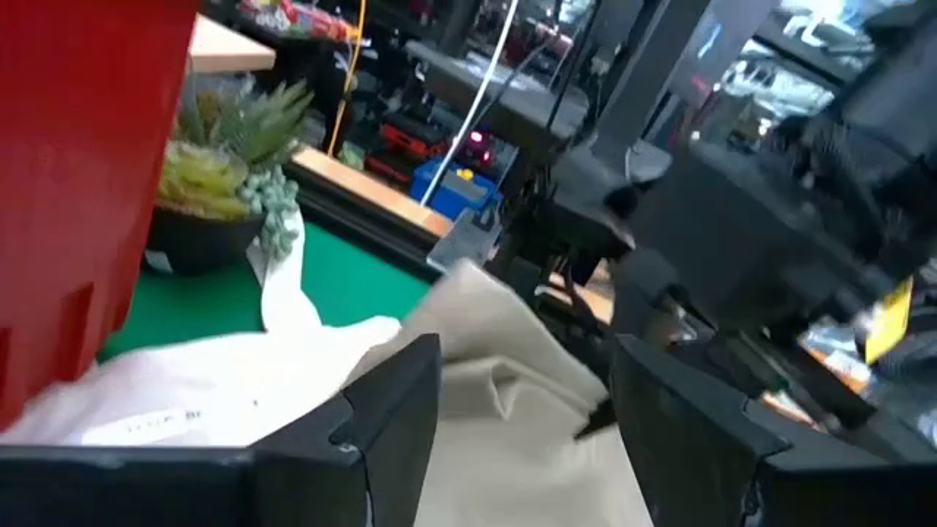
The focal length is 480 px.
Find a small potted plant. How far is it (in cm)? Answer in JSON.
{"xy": [226, 196], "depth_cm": 29.5}
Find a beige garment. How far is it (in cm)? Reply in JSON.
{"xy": [516, 492], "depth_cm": 21.3}
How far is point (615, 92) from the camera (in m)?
0.377
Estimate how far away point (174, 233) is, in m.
0.282
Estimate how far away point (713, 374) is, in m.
0.176
